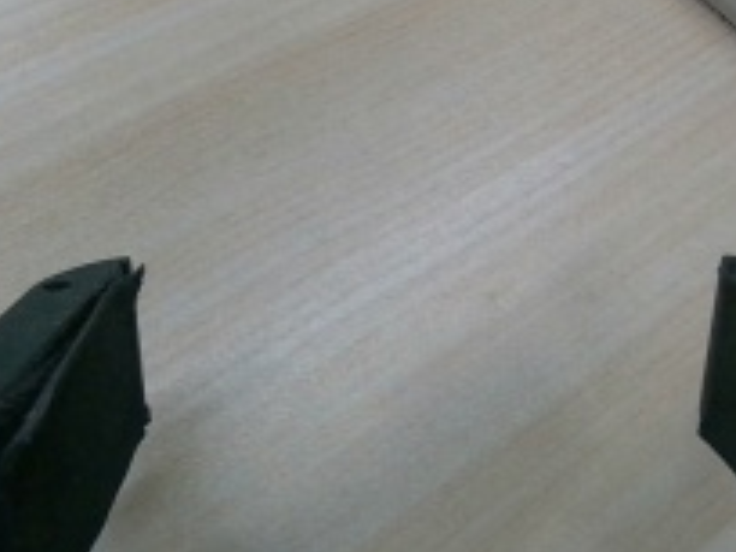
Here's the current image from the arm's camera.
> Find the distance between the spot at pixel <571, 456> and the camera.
4.7 inches
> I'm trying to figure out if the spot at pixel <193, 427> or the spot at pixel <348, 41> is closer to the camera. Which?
the spot at pixel <193, 427>
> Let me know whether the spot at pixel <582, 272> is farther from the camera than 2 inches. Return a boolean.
true
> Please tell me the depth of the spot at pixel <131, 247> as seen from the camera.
5.0 inches
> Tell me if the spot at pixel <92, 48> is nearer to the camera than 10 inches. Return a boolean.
true
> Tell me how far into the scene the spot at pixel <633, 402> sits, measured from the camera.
4.9 inches
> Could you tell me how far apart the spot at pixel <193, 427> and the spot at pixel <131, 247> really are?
1.3 inches
